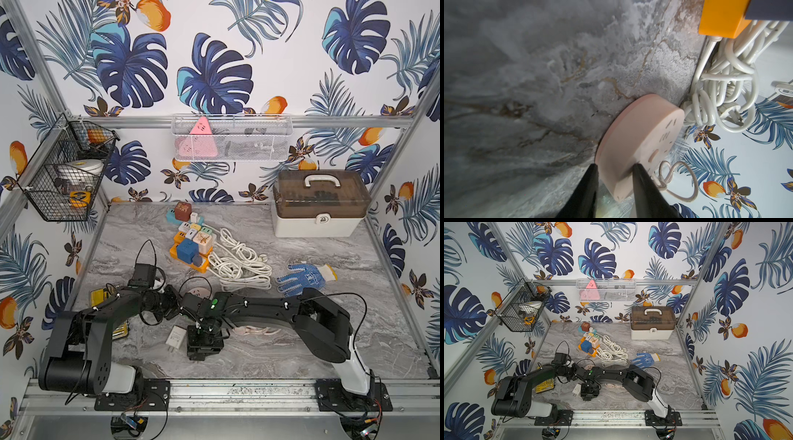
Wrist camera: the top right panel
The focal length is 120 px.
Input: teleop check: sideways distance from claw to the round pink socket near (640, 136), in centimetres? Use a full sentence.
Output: Seen from the wrist camera, the round pink socket near (640, 136) is offset from the fingertips by 1.7 cm right.
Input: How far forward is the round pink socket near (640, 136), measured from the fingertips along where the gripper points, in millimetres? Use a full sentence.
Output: Depth-wise, along the approach, the round pink socket near (640, 136) lies in front of the fingers by 6 mm.
